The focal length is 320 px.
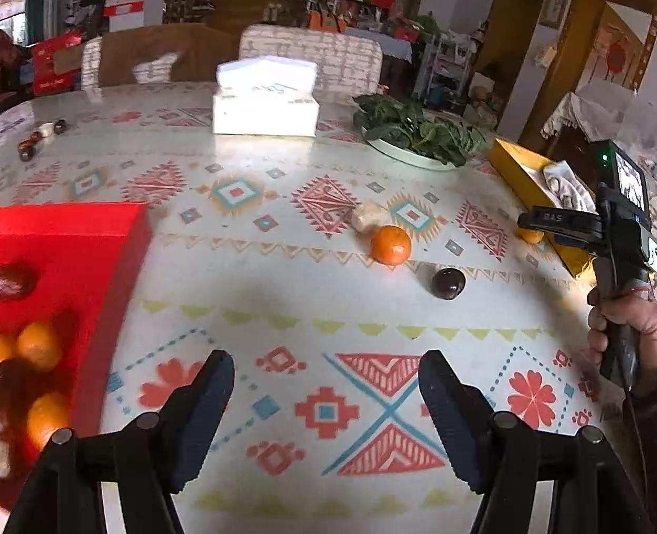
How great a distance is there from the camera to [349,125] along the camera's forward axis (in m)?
0.486

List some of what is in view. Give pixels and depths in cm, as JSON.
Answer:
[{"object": "dark plum", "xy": [448, 284], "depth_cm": 24.1}, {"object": "patterned table", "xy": [329, 284], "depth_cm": 24.3}, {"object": "pale chunk", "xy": [366, 215], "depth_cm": 27.4}, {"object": "red tray", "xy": [66, 242], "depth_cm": 21.3}]

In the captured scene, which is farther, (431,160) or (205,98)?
(205,98)

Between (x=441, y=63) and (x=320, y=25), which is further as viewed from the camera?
(x=441, y=63)

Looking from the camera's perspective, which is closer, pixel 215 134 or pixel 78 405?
pixel 78 405

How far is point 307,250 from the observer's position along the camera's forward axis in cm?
26.4

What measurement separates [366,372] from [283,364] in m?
0.052

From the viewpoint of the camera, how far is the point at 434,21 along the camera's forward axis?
10.914ft

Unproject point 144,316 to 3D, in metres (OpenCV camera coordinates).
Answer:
(-0.124, 0.033, 0.192)

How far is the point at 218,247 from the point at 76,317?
0.126 metres

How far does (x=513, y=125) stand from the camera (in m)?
2.496

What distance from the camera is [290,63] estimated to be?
371mm

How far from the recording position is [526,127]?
2297mm

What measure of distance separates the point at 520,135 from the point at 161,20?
3.277 meters

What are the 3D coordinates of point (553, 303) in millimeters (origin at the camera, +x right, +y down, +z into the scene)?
(236, 38, 277)

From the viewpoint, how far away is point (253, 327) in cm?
20.4

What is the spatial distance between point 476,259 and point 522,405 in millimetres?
155

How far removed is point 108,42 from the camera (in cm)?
59.4
